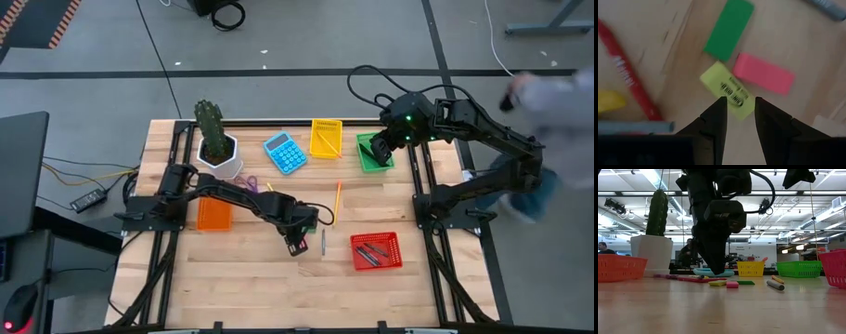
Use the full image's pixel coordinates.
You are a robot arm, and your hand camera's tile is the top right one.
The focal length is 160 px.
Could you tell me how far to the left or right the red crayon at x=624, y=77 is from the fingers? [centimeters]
For the red crayon at x=624, y=77: 8.3 centimeters to the left.
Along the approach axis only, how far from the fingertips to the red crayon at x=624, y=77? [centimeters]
0.7 centimeters or so.
